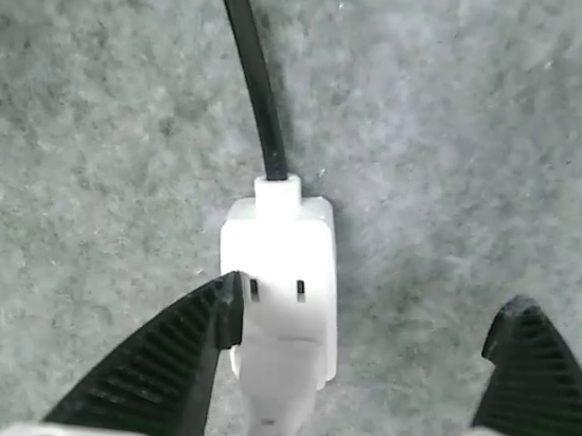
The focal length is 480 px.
The straight-line distance between the white socket @ <280, 273> and point <536, 174> is 7.1cm.
Along the camera's viewing axis, the white socket @ <280, 273> is 12.2cm out.
distance from point <569, 256> to point <355, 39> is roughly 8.6cm
Measured from the camera, point <248, 228> is 12.3cm away.
